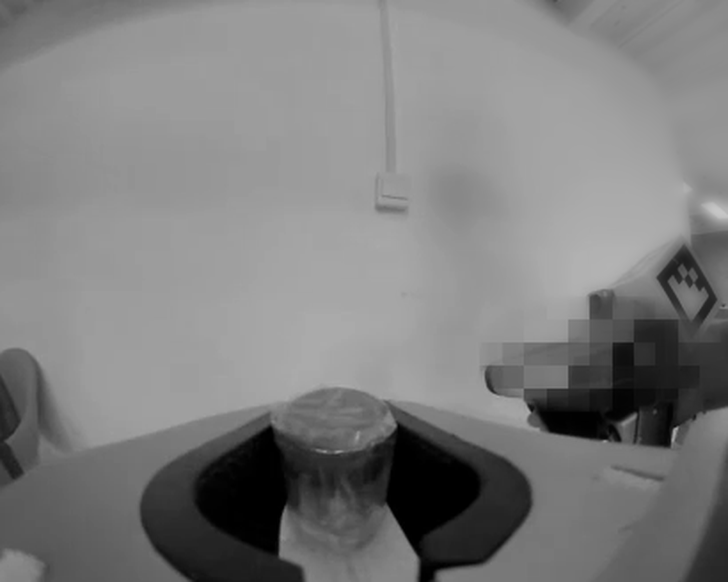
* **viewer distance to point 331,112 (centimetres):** 65.3
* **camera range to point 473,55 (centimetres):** 72.5
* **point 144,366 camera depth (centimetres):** 59.7
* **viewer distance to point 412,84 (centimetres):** 69.1
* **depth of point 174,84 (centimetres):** 56.3
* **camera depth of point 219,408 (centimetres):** 63.8
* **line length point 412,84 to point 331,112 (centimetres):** 28.3
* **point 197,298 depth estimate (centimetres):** 61.8
